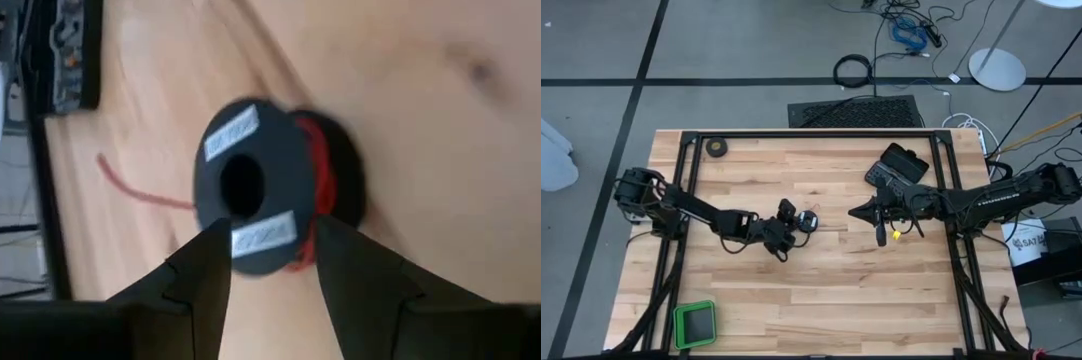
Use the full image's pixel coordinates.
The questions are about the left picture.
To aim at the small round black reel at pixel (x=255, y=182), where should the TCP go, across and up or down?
left by 7 millimeters, up by 1 millimeter

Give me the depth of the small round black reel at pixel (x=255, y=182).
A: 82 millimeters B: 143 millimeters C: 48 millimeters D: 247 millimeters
B

